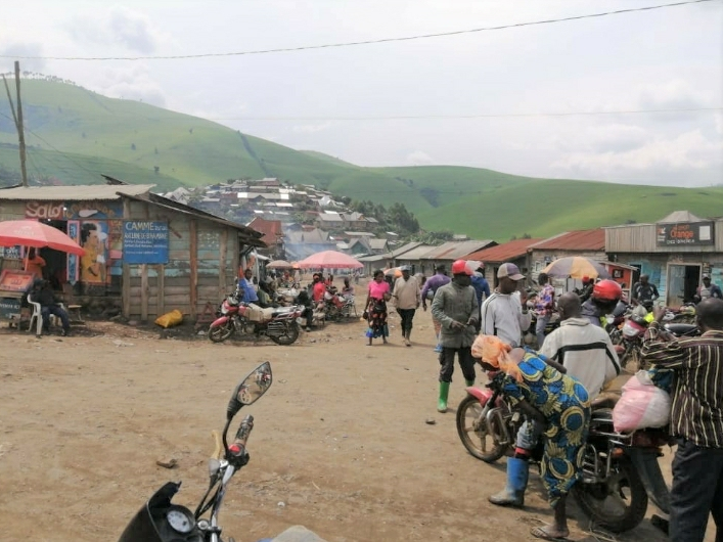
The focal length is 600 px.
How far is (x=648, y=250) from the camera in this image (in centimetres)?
2190

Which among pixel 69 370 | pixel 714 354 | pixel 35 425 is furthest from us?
pixel 69 370

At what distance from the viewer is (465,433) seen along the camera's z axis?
228 inches

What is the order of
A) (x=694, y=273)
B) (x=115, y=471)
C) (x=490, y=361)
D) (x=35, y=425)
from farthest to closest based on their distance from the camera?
(x=694, y=273) > (x=35, y=425) > (x=115, y=471) > (x=490, y=361)

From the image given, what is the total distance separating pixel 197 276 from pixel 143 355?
4.11 metres

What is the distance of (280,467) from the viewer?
5.19 metres

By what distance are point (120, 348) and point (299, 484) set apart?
7.97 meters

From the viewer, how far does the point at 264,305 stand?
17.0 metres

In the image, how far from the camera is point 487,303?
6.24 meters

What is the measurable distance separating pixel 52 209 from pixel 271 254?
142 feet

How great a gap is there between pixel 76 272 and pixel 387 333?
782cm

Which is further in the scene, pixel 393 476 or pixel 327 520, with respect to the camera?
pixel 393 476

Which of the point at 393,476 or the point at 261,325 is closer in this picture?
the point at 393,476

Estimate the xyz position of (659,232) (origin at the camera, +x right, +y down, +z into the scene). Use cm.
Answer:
(1058, -136, 2129)

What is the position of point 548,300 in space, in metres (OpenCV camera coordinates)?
(3.65, 0.57, 11.70)

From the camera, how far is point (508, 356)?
13.2 ft

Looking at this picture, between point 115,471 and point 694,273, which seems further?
point 694,273

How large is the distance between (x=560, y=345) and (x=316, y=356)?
7.46 m

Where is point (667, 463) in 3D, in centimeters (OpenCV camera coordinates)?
(299, 188, 585)

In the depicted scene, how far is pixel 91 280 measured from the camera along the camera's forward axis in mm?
14855

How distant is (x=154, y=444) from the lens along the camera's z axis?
554 centimetres

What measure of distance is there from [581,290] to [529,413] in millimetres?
7864

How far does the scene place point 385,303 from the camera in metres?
13.8
